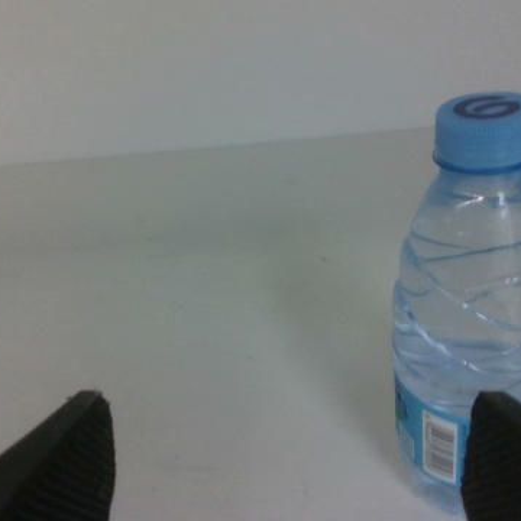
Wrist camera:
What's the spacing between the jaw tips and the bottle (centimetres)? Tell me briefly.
11.5 centimetres, roughly.

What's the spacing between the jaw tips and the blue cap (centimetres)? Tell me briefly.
11.5 centimetres, roughly.

